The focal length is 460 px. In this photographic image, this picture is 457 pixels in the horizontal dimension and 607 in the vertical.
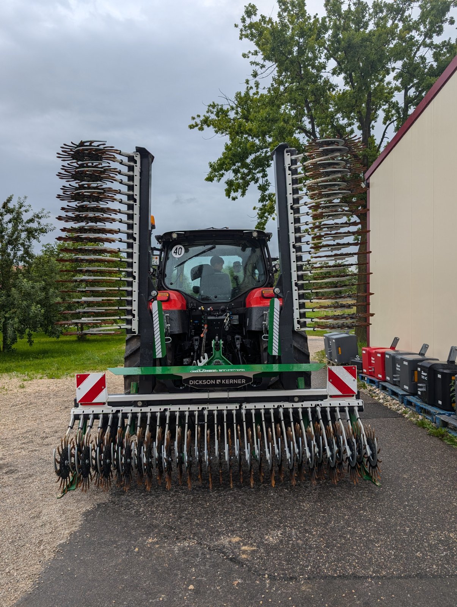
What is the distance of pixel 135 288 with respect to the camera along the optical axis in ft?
12.7

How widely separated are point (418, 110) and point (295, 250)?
17.7 ft

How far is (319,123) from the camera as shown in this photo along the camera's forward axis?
13.5 m

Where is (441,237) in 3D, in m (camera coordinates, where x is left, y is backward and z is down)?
(-3.16, -6.89, -0.98)

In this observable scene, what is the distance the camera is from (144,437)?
3.57 meters

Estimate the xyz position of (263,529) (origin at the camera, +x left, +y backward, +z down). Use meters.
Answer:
(-0.23, -3.04, 1.48)

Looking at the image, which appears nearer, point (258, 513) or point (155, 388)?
point (258, 513)

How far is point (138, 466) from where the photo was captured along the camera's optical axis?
11.3 feet

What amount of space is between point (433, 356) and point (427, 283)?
1.16m

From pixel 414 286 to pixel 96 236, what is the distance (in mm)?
5955

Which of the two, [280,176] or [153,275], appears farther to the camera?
[153,275]

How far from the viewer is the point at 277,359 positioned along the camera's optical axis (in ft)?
13.3

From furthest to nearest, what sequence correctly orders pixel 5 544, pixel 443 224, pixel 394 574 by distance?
pixel 443 224, pixel 5 544, pixel 394 574

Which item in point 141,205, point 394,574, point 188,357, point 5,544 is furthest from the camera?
point 188,357

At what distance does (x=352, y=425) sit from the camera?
3.61 m

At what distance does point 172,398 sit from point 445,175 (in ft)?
17.9

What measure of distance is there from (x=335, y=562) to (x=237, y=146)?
45.0 feet

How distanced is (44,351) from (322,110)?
43.3 ft

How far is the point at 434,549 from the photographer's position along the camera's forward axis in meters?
2.72

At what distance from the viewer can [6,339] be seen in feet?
49.7

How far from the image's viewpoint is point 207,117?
16234 mm

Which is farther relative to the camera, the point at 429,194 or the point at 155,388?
the point at 429,194

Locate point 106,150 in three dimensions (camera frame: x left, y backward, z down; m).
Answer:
(0.98, -3.73, -1.23)
